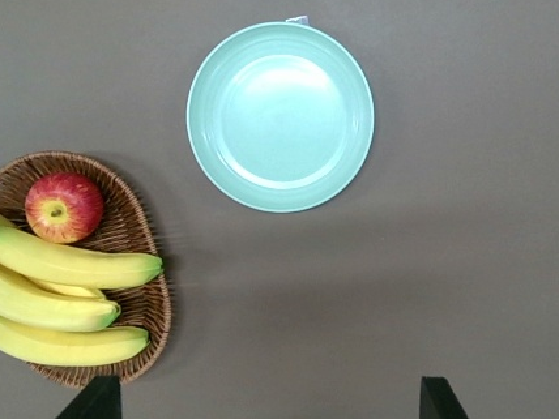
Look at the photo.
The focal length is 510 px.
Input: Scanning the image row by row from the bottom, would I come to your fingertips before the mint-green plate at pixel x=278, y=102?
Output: Yes.
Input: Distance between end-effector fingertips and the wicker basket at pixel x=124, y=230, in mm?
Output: About 442 mm straight-line.
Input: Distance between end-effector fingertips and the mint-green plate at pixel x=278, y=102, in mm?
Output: About 414 mm straight-line.
